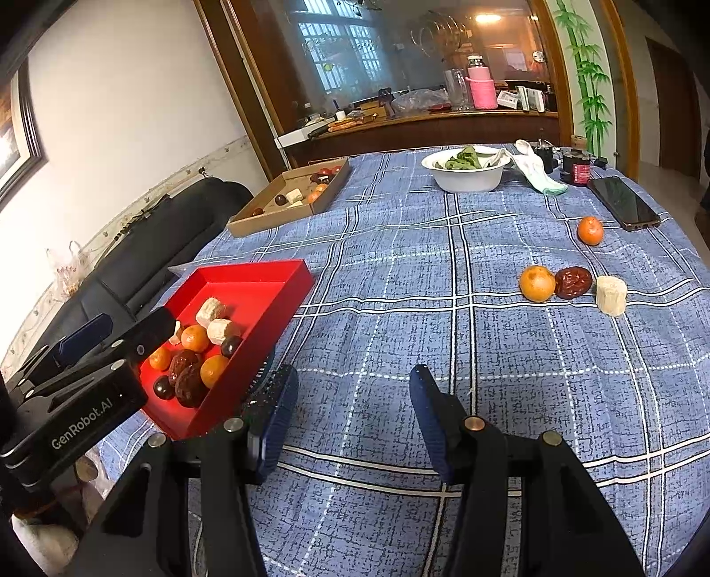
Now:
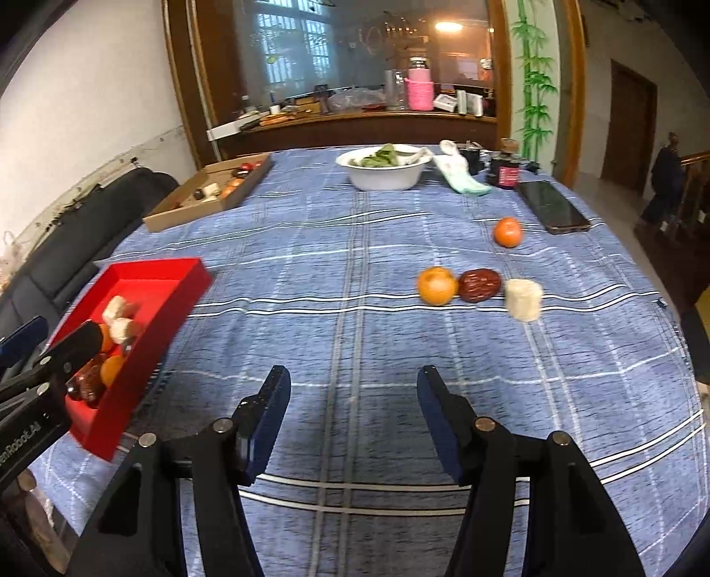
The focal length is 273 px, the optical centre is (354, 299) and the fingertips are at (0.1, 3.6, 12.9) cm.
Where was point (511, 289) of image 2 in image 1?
[600, 285]
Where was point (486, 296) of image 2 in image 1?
[579, 292]
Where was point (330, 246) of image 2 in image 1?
[431, 247]
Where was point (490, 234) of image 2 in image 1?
[574, 232]
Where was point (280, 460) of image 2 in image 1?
[404, 450]
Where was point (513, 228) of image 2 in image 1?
[595, 227]
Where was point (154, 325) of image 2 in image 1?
[260, 325]
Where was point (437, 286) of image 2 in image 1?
[539, 284]
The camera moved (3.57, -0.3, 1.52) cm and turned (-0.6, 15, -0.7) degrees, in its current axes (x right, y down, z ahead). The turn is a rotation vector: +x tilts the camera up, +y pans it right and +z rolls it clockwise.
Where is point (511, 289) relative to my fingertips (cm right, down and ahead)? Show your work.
Same point in image 1: (600, 285)
Lens distortion: too large to triangulate
Depth ≈ 20.1 cm
Right of the camera ≈ 13.2 cm
Down from the camera ≈ -0.9 cm
Offset = (right, down, depth) − fingertips = (13.2, -0.9, 20.1) − (0.1, 3.6, 12.9) = (13.1, -4.5, 7.2) cm
Between the fingers? no
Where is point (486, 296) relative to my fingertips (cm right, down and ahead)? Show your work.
Same point in image 1: (579, 292)
Lens distortion: too large to triangulate
Depth ≈ 21.4 cm
Right of the camera ≈ 11.3 cm
Down from the camera ≈ -0.3 cm
Offset = (right, down, depth) − fingertips = (11.3, -0.3, 21.4) − (0.1, 3.6, 12.9) = (11.2, -3.9, 8.5) cm
Between the fingers? no
